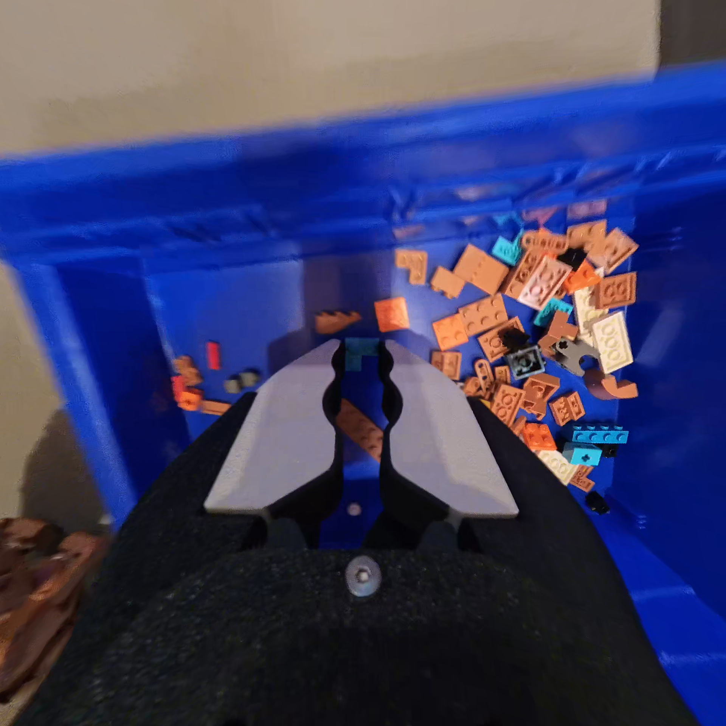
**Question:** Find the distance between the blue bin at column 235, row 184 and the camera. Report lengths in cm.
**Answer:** 7.3 cm.

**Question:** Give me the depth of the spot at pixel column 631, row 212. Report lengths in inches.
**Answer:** 5.9 in.

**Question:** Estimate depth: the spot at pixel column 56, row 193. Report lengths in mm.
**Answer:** 68 mm.

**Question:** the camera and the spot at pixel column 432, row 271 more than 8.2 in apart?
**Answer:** Nope.

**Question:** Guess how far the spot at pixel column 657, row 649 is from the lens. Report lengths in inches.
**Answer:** 5.4 in.

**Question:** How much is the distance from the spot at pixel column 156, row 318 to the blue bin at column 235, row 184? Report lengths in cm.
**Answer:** 12.8 cm.

